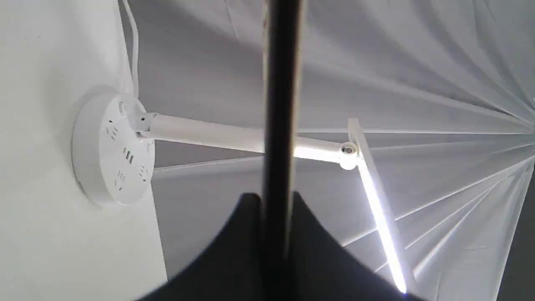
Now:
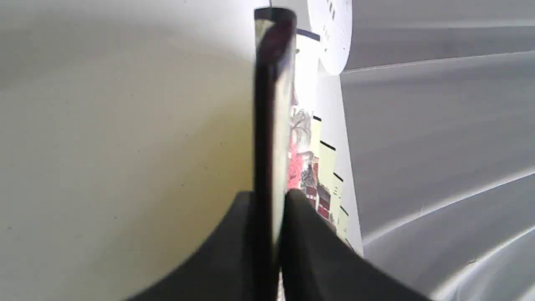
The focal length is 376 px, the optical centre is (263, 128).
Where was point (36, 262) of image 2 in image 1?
out of view
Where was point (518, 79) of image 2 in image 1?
[322, 173]
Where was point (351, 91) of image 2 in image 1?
[196, 182]
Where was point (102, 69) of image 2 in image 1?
out of view
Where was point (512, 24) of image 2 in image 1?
[313, 132]
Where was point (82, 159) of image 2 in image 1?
out of view
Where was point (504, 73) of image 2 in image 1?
[312, 169]
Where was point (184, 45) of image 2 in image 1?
out of view
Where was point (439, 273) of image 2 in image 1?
out of view
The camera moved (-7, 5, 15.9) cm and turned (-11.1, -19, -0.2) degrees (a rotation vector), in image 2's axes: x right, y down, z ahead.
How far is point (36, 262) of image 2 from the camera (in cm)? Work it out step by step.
In image 1: out of view, so can't triangulate
Depth by eye ≈ 13.8 cm
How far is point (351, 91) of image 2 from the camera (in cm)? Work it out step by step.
In image 1: (196, 182)
Lens distortion: small
Corrected for the turn = (196, 182) rotated by (11.1, 19, 0.2) degrees = (322, 108)
Parallax in x = 322 - 351 = -29 px
Pixels from centre = 322 - 263 = 59 px
Depth = (focal length × move right - pixels from centre × move ahead) / parallax = (376 × (-7) - 59 × 15.9) / (-29) = (-2632 - 938.1) / (-29) = -3570.1 / (-29) = 123.1 cm
